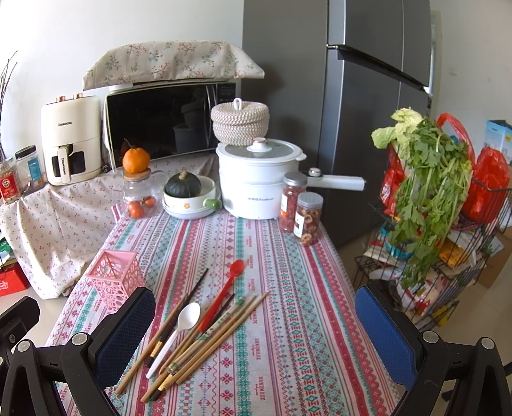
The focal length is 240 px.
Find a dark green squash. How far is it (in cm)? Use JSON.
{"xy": [184, 184], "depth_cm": 63.0}
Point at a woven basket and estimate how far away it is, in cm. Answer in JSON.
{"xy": [239, 122], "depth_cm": 60.2}
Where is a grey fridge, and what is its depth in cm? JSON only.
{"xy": [340, 64], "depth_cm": 58.5}
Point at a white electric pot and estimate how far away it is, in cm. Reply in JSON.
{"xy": [251, 172], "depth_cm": 57.7}
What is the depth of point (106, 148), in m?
0.705
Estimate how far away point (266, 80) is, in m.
0.899
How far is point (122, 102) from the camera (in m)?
0.582
